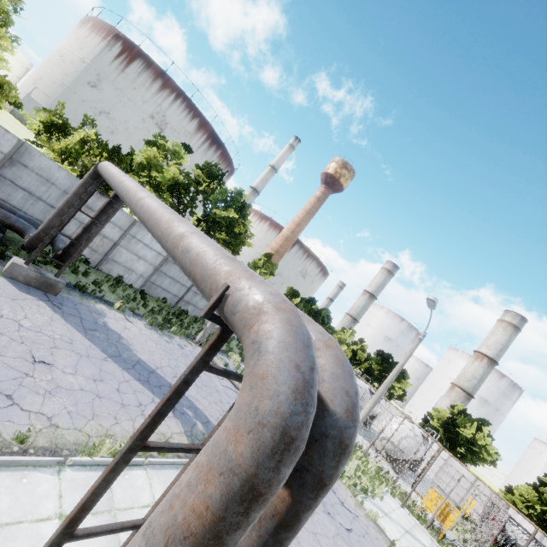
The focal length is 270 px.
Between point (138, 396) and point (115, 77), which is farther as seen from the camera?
point (115, 77)

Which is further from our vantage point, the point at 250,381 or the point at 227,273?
the point at 227,273

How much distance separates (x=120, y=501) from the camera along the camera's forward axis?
570 cm

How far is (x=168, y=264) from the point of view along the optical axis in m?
18.4

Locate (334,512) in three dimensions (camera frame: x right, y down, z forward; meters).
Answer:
(2.49, 9.74, 11.16)

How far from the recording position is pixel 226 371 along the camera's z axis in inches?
120

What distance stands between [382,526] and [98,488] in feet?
51.4

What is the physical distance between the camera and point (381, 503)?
15.4 meters

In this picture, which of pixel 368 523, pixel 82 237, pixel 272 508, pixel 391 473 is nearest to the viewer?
pixel 272 508

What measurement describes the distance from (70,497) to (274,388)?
6.08 meters

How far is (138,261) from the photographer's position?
17.3 metres

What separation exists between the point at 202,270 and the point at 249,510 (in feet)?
6.80

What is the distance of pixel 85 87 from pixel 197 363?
85240 mm

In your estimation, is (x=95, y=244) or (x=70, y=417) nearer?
(x=70, y=417)

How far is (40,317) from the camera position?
896 centimetres

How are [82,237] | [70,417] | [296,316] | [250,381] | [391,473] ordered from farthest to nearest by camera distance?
[391,473] → [82,237] → [70,417] → [296,316] → [250,381]

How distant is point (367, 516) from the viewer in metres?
12.8

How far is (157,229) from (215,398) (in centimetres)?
1053

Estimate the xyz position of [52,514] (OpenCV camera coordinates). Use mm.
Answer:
(-3812, 4166, 4719)

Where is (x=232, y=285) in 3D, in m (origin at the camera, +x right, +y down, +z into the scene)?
(-0.39, 0.11, 2.59)

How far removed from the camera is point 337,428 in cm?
251

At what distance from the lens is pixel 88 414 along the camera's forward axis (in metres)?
7.01

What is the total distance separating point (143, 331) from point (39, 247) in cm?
551
